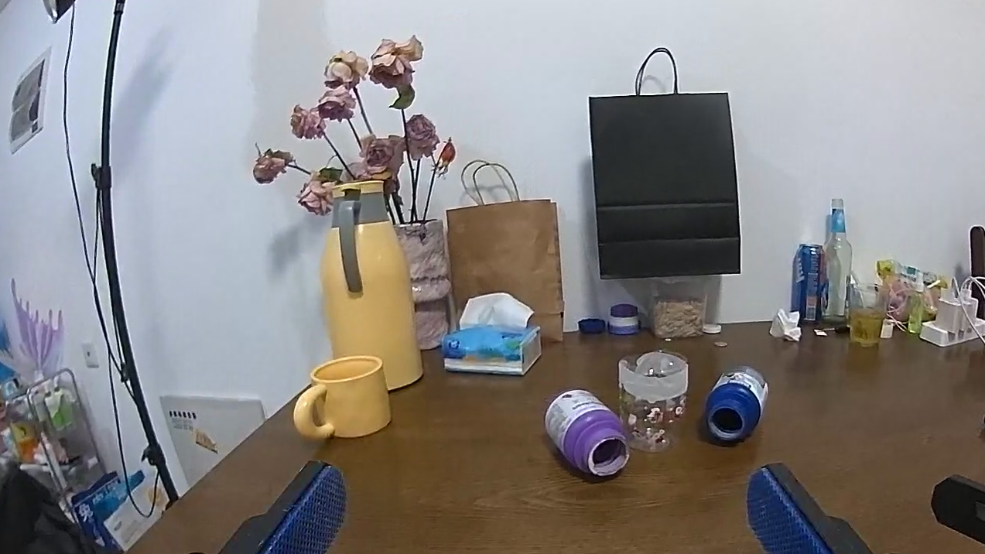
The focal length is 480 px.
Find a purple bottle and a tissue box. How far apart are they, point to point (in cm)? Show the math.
Purple bottle: pixel (587, 432), depth: about 42.0 cm
Tissue box: pixel (493, 347), depth: about 71.7 cm
Gap in the image plane: about 13.2 cm
Depth gap = 71.7 - 42.0 = 29.7 cm
Straight-line distance = sqrt(gap in the image plane^2 + depth gap^2) = sqrt(13.2^2 + 29.7^2) = 32.5 cm
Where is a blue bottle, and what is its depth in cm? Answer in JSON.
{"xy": [736, 405], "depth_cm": 45.1}
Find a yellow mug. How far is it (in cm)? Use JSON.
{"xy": [347, 407], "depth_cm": 52.3}
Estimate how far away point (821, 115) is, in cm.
82.1
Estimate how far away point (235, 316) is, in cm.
98.6
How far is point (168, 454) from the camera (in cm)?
110.5
